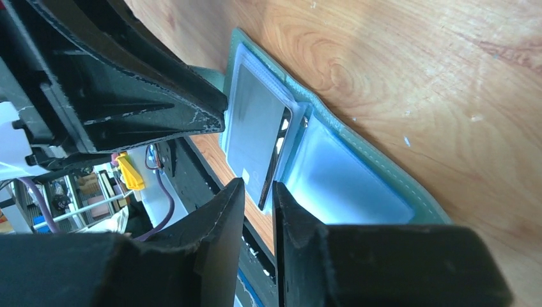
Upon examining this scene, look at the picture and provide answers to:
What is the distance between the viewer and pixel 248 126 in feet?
0.593

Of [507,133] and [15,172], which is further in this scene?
[15,172]

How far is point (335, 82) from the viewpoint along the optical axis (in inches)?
4.89

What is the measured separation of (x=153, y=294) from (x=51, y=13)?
0.127 meters

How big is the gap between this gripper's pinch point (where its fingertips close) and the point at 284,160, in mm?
23

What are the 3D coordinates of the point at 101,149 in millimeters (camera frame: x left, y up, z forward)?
(102, 2, 166)

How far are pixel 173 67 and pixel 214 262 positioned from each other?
0.448ft

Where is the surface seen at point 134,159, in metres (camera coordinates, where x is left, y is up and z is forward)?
(0.361, -0.020, 0.738)

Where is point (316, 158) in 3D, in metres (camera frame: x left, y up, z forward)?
(-0.025, -0.003, 0.142)

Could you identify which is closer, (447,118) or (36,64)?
(447,118)

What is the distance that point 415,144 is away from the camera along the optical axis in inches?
4.03

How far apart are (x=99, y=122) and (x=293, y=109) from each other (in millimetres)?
116

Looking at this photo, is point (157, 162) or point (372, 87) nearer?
point (372, 87)

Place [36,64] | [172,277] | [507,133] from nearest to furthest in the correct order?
[172,277] < [507,133] < [36,64]

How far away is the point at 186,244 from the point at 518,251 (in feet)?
0.332

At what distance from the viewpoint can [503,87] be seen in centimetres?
7.7

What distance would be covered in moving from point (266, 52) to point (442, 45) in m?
0.093

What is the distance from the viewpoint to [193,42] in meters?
0.229

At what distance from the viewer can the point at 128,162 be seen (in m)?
0.795

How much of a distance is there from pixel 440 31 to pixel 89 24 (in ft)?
0.486

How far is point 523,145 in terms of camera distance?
77 mm

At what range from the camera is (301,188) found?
15.9 cm

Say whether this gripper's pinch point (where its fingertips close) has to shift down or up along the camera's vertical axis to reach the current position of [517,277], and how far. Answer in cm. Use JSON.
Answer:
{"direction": "down", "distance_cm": 2.3}

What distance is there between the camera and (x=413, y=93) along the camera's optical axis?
0.320ft

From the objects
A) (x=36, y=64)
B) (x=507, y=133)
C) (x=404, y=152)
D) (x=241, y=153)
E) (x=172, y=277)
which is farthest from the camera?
(x=241, y=153)

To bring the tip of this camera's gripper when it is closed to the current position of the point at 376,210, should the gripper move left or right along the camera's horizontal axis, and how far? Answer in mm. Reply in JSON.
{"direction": "right", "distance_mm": 54}

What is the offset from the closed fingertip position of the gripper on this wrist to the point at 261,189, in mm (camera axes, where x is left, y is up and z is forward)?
(-1, -8, 40)
